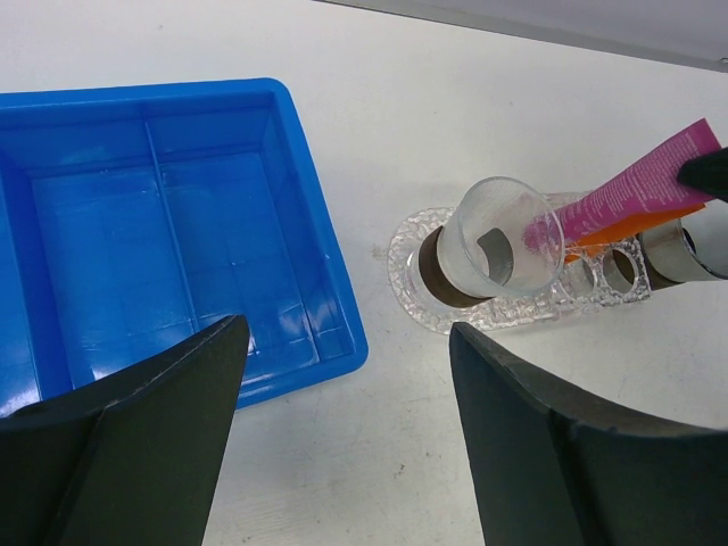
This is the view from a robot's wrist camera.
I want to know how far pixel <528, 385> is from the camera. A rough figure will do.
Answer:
Around 9 centimeters
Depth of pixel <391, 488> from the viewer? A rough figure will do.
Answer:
Around 34 centimeters
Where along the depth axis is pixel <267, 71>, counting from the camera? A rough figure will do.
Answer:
Around 39 centimeters
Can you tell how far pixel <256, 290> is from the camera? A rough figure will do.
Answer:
Around 34 centimeters
